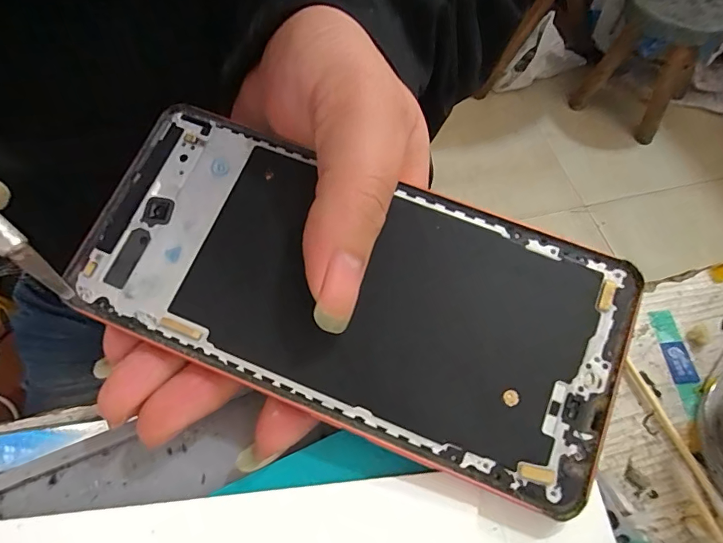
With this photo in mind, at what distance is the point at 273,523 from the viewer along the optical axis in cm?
11.5

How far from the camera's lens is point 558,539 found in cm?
11.1

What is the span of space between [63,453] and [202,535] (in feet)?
0.175

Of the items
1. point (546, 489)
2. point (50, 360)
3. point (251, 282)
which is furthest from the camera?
point (50, 360)

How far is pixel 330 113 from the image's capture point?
123mm

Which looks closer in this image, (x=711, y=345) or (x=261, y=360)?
(x=261, y=360)

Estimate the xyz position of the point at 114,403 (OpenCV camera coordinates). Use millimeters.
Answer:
(-71, 38, 125)

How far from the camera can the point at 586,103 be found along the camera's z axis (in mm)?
1231

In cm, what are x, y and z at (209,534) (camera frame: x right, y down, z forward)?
(-4.0, 7.0, 11.4)

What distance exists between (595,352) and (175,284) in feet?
0.413

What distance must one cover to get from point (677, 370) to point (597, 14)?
1.455 meters

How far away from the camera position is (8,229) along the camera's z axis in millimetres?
128

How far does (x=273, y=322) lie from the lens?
0.421 ft

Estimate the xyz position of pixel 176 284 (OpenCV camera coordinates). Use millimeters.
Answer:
(-57, 4, 134)

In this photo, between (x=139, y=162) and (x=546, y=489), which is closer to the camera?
(x=546, y=489)

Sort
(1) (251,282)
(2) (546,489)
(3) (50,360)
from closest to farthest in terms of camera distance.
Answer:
1. (2) (546,489)
2. (1) (251,282)
3. (3) (50,360)

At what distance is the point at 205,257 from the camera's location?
0.448 feet

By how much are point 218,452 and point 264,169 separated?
90mm

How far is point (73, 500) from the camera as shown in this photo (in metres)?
0.127

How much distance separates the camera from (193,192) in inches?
5.64

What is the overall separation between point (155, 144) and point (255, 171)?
3.7 centimetres

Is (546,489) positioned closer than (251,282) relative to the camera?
Yes

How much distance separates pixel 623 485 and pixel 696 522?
0.066 feet
